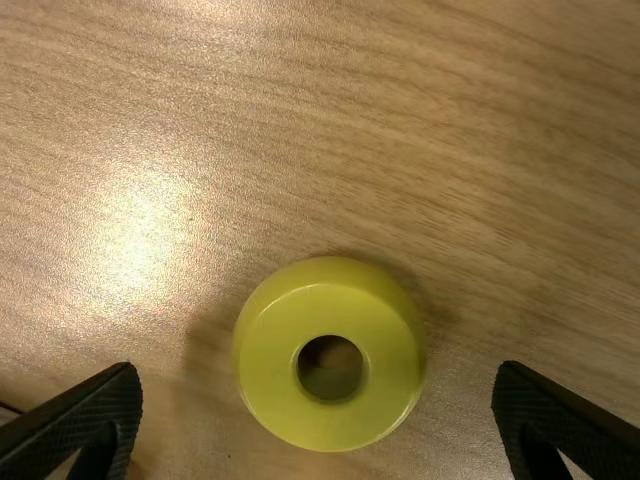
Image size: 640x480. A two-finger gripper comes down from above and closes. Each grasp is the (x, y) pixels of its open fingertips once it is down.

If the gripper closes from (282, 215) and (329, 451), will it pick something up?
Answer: Yes

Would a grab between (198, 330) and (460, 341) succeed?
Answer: Yes

